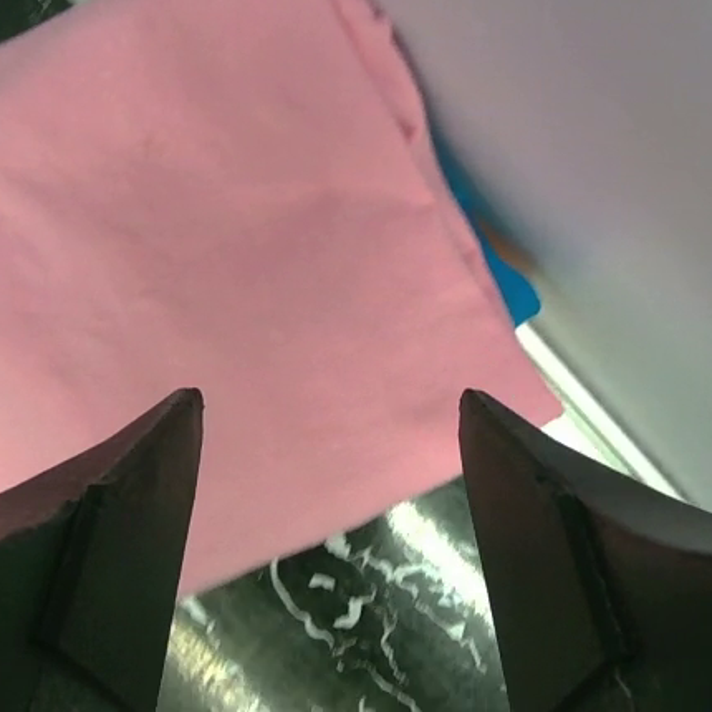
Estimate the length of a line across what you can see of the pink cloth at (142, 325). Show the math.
Physical span ≈ 20.6 cm
Endpoints: (6, 45), (259, 563)
Span in pixels = √((259 − 6)² + (563 − 45)²) = 576 px
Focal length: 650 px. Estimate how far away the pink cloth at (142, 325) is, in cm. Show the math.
Depth = focal length × physical span ÷ span in pixels = 650 × 20.6 ÷ 576 = 23.2 cm
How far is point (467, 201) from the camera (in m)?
0.268
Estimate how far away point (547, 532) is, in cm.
8.9
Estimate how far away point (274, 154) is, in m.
0.227
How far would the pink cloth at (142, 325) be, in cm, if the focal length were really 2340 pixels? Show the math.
Depth = focal length × physical span ÷ span in pixels = 2340 × 20.6 ÷ 576 = 83.7 cm
